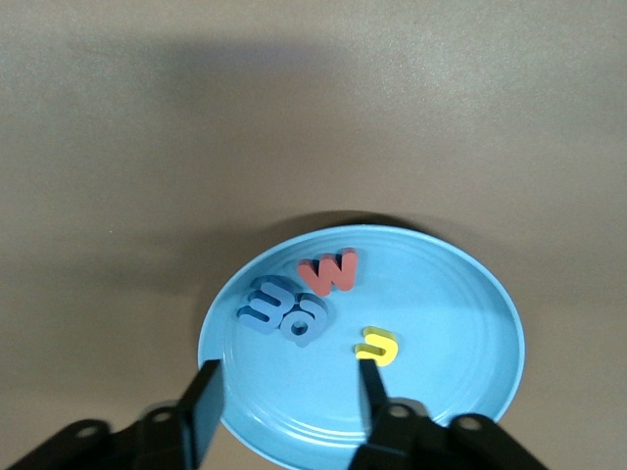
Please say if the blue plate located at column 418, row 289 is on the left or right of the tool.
From what I can see, right.
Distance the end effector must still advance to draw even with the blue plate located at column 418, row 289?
Still 2.7 inches.
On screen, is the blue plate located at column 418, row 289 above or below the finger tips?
The blue plate located at column 418, row 289 appears above the finger tips in the image.
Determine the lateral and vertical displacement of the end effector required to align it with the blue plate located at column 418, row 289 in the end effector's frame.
It's 2.9 inches to the right and 0.8 inches up.
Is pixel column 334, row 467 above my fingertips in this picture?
No.
